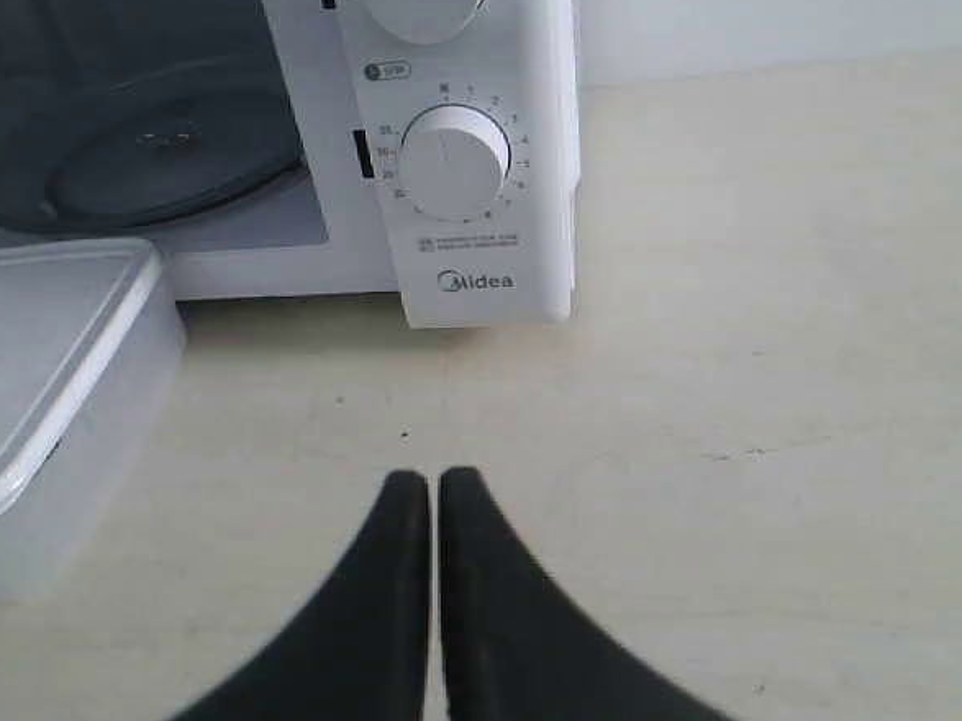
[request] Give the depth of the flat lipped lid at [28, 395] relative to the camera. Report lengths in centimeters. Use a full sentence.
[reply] The photo places the flat lipped lid at [28, 395] at a depth of 34.4 cm.
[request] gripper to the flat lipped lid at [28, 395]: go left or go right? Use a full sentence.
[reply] Relative to the gripper, the flat lipped lid at [28, 395] is on the left.
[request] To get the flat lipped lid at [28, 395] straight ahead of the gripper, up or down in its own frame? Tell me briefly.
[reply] You'd move down.
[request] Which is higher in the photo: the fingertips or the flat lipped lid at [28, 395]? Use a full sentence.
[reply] In the photo, the flat lipped lid at [28, 395] appears higher than the fingertips.
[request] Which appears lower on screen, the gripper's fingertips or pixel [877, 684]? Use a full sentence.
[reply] In the frame, pixel [877, 684] appears lower than the gripper's fingertips.
